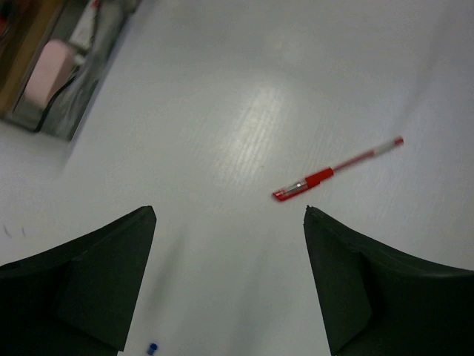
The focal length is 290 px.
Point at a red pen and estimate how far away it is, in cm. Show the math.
Pixel: (312, 181)
Edge pixels: (276, 198), (402, 139)
Span in pixels = √((402 - 276)² + (198 - 139)²) = 139 px
Real span ≈ 14.8 cm
Distance from the camera = focal length · real span / span in pixels = 290 · 14.8 / 139 = 30.9 cm
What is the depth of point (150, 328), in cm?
28.8
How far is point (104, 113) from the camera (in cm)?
30.7
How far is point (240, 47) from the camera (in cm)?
31.5
